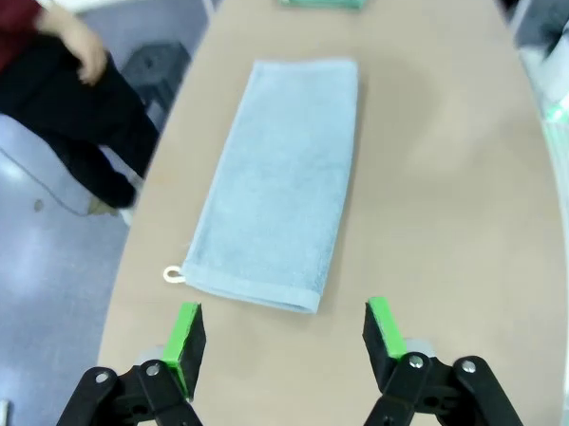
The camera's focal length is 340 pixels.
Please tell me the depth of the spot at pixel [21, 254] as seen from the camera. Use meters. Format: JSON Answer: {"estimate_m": 1.463}
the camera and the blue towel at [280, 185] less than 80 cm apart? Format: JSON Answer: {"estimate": true}
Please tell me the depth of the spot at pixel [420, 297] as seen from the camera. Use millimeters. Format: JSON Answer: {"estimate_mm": 363}
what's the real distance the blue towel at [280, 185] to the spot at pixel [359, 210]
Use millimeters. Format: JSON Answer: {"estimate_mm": 103}
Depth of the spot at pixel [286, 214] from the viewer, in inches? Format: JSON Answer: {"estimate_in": 16.4}
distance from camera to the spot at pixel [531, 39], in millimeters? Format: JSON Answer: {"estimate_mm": 1727}
